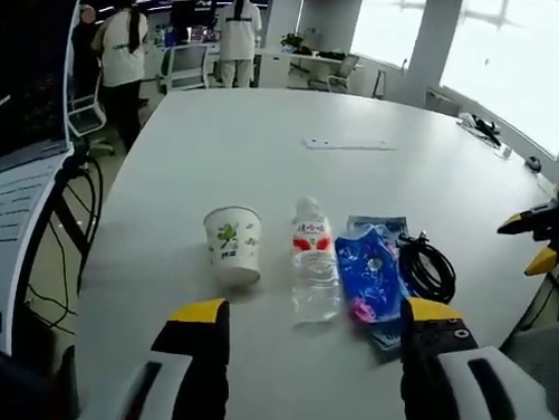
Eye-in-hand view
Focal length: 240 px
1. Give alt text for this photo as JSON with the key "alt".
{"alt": "Robot grippers over a table holding a paper cup, a clear bottle, a patterned packet and a coiled cable, with people in an office behind"}
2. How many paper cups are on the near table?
One
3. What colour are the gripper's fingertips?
Yellow
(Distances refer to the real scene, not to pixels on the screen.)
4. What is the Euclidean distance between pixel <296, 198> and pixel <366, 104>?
roughly 84.6 cm
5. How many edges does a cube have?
Twelve
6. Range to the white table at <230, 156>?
roughly 49.2 cm
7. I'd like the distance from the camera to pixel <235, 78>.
roughly 253.8 cm
